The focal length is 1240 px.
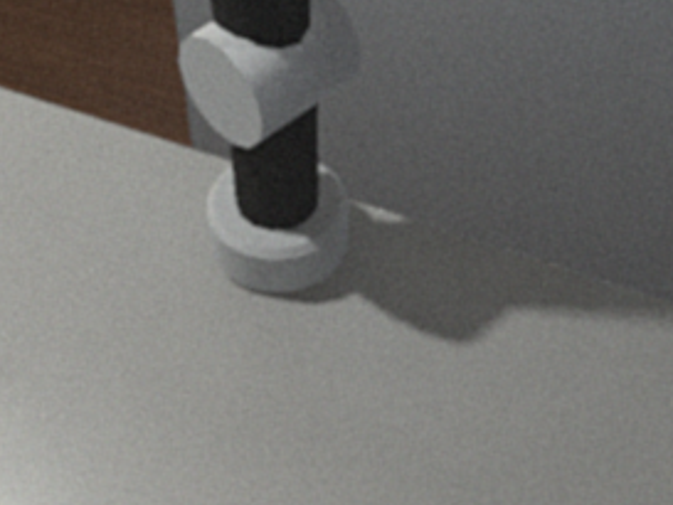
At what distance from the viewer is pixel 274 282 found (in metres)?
0.638

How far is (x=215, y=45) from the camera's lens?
0.536 meters

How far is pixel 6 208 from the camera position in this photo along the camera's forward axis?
0.686m

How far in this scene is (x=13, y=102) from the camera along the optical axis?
74.0 centimetres
